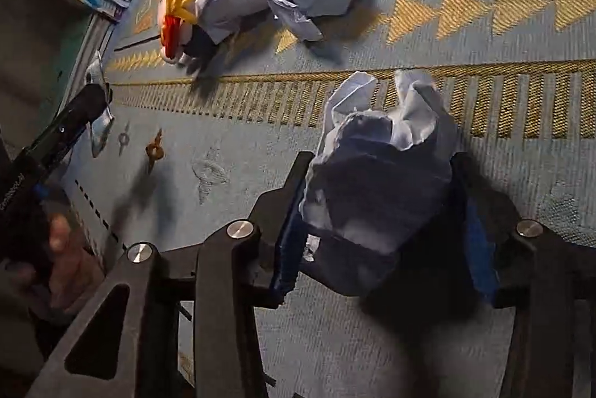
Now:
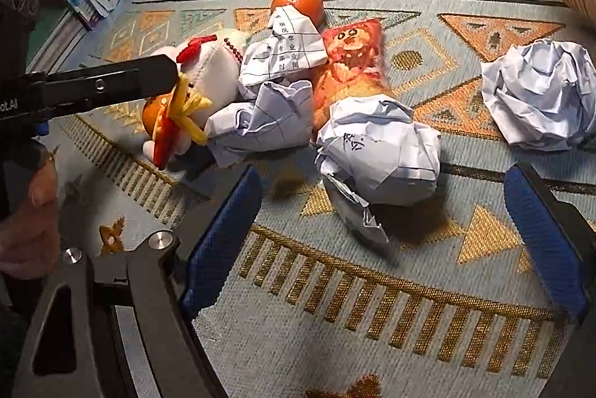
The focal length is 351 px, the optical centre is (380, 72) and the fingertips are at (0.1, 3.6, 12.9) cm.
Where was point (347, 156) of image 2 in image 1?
out of view
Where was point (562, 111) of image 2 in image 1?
out of view
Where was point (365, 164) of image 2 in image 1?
out of view
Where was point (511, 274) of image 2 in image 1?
[432, 42]
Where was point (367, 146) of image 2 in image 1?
out of view
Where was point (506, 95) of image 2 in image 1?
out of view
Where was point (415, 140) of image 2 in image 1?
out of view
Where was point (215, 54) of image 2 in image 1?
out of view
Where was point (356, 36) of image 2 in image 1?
out of view
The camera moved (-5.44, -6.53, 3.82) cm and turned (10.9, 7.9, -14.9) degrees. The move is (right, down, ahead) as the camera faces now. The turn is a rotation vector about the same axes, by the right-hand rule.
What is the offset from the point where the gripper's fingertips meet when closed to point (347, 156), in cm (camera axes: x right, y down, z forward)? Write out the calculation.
Match in image 1: out of view, so can't triangulate
Depth ≈ 13.2 cm
Right of the camera = (x − centre x) × depth ÷ focal length = (347 − 380) × 13.2 ÷ 351 = -1.2 cm
Down from the camera = (y − centre y) × depth ÷ focal length = (156 − 72) × 13.2 ÷ 351 = 3.2 cm
From the fingertips = (right, down, depth) − fingertips = (-1.2, 3.2, 13.2) − (0.1, 3.6, 12.9) = (-1.3, -0.4, 0.3) cm
Between the fingers? yes
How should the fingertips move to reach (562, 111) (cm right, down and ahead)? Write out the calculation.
Match in image 1: out of view, so can't triangulate
Depth ≈ 13.3 cm
Right of the camera ≈ 7.6 cm
Down from the camera ≈ 1.6 cm
From the fingertips = (right, down, depth) − fingertips = (7.6, 1.6, 13.3) − (0.1, 3.6, 12.9) = (7.5, -2.0, 0.4) cm
Between the fingers? no
